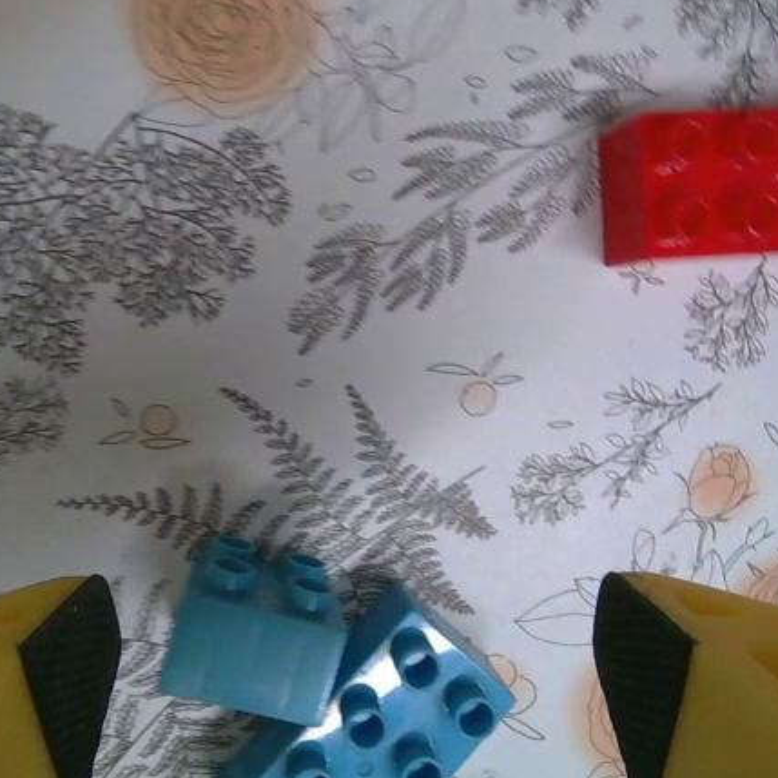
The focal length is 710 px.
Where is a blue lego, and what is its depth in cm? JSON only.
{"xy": [260, 633], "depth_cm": 13.0}
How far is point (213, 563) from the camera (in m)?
0.14
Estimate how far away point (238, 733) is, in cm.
16.1
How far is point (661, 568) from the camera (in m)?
0.17
